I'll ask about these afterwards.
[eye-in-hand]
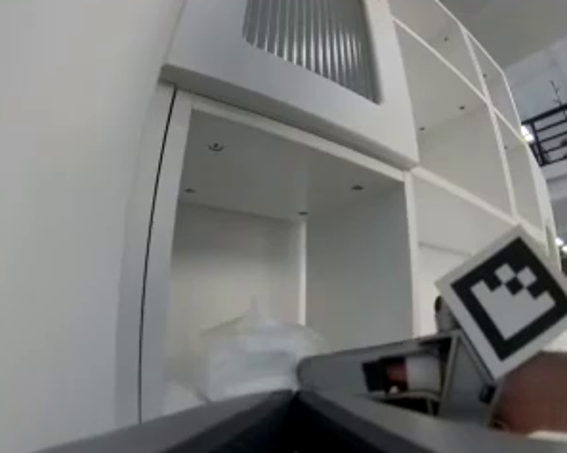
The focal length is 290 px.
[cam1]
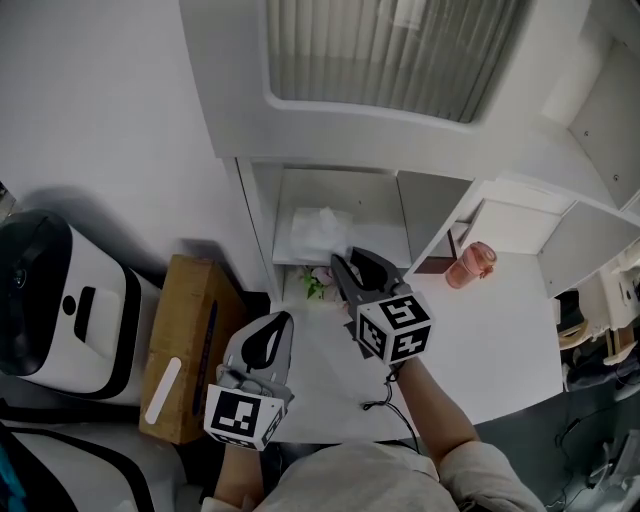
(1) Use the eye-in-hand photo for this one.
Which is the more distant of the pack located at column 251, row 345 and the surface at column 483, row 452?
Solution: pack located at column 251, row 345
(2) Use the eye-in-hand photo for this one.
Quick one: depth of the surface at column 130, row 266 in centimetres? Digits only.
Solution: 17.5
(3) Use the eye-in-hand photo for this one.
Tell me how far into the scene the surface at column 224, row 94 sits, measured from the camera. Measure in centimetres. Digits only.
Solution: 23.2
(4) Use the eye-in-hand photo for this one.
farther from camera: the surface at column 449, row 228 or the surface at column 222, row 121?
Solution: surface at column 449, row 228
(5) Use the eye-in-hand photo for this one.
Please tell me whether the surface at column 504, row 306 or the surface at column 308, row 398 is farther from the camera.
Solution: surface at column 504, row 306
